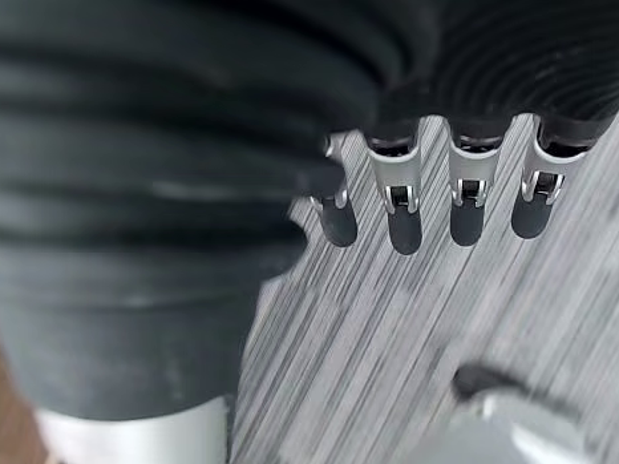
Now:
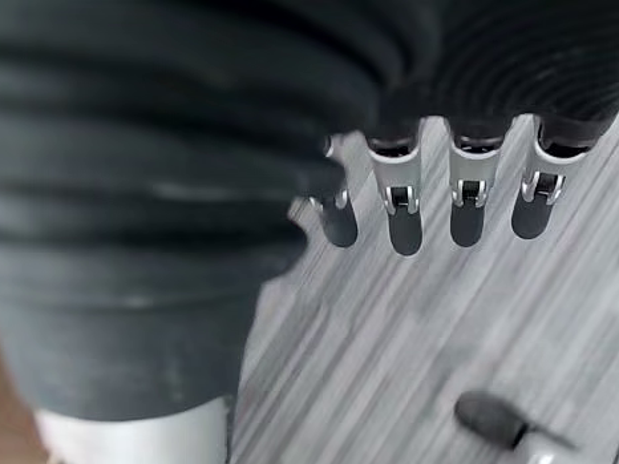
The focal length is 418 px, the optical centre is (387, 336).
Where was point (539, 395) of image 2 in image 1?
[537, 361]
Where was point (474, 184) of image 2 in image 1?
on the gripper
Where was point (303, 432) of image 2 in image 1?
[298, 422]
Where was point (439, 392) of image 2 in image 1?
[433, 370]
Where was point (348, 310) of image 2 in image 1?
[333, 293]
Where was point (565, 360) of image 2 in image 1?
[559, 326]
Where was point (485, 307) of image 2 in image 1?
[474, 278]
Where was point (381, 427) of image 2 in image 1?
[378, 410]
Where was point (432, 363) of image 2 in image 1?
[424, 340]
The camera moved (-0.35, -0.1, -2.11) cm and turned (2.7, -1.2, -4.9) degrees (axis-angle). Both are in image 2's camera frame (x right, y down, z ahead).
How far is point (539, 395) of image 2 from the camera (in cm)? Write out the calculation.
Match in image 1: (537, 361)
Lens distortion: small
Without the rotation = (537, 361) rotated by (-2.7, 1.2, 4.9) degrees = (544, 394)
Disparity in x = 544 - 539 = 5 px, too small to triangulate
Depth by eye ≈ 61.6 cm
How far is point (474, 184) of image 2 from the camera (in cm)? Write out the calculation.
Match in image 1: it moves with the camera, so can't triangulate
Depth by eye ≈ 16.2 cm
